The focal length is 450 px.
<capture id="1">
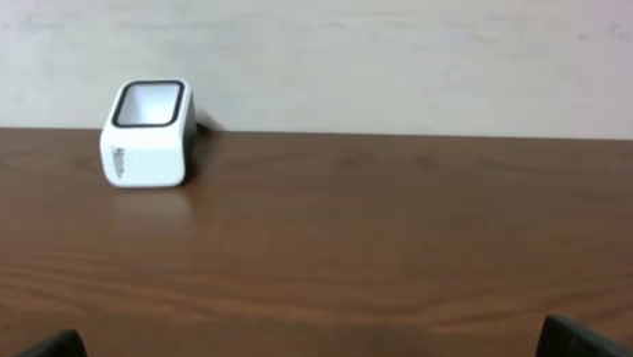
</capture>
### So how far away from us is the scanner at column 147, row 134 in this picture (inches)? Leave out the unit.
18

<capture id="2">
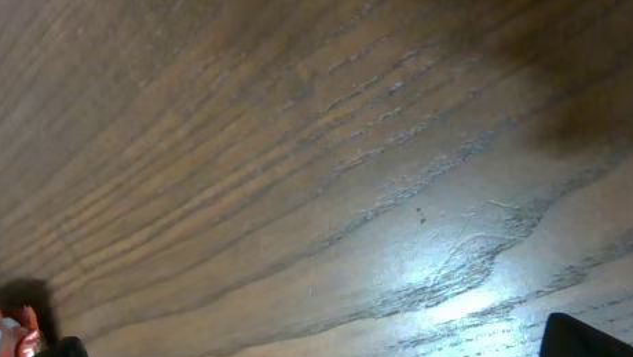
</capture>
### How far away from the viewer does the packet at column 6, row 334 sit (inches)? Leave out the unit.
9

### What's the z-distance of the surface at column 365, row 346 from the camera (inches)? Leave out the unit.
7

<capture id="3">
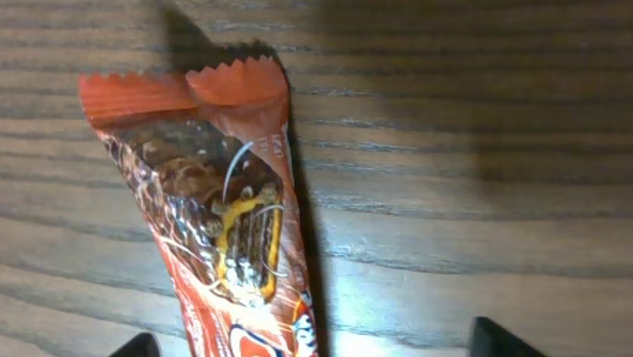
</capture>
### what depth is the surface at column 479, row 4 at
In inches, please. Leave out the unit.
5

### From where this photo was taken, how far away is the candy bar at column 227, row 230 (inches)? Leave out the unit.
4

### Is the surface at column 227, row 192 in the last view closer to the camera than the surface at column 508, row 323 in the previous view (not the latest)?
yes

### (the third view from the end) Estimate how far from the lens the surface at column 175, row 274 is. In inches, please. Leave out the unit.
14

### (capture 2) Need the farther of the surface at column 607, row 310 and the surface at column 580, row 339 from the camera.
surface at column 607, row 310

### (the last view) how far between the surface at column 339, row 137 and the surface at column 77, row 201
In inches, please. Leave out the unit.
3

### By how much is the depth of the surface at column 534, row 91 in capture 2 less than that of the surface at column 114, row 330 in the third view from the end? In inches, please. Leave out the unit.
7

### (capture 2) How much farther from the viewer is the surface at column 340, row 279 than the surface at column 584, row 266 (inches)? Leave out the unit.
1

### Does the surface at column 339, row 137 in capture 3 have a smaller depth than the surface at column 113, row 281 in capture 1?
yes

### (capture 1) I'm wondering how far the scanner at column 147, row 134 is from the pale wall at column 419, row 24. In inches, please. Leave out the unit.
13

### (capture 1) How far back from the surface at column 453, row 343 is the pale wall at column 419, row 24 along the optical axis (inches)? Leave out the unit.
9

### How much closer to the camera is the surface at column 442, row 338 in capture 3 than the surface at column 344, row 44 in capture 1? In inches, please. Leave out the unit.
16

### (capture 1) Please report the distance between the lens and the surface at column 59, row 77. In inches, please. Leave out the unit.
23

